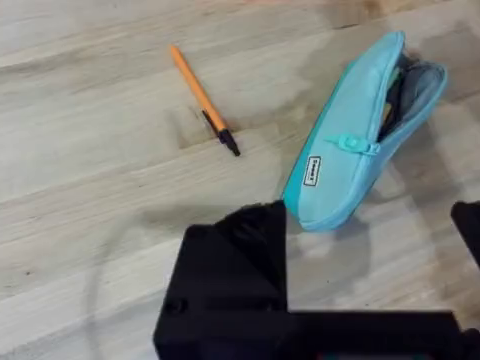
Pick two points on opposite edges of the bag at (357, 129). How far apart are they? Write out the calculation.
Real span ≈ 23.2 cm
Endpoints: (292, 212), (412, 61)
Span in pixels = sqrt((412 - 292)^2 + (212 - 61)^2) = 193 px
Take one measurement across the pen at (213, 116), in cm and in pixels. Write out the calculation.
Real span ≈ 14.3 cm
Endpoints: (170, 48), (237, 155)
Span in pixels = sqrt((237 - 170)^2 + (155 - 48)^2) = 126 px
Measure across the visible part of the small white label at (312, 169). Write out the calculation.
Real span ≈ 3.1 cm
Endpoints: (309, 185), (315, 156)
Span in pixels = sqrt((315 - 309)^2 + (185 - 156)^2) = 30 px
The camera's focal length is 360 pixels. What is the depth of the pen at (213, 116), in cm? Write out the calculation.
Depth = focal length * real span / span in pixels = 360 * 14.3 / 126 = 40.9 cm
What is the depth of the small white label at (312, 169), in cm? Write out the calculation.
Depth = focal length * real span / span in pixels = 360 * 3.1 / 30 = 37.2 cm
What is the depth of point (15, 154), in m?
0.371
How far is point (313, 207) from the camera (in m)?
0.376
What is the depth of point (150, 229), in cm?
38.8
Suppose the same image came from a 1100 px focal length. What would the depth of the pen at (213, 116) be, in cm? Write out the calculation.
Depth = focal length * real span / span in pixels = 1100 * 14.3 / 126 = 124.8 cm
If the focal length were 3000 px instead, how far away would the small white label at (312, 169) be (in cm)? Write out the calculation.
Depth = focal length * real span / span in pixels = 3000 * 3.1 / 30 = 310.0 cm
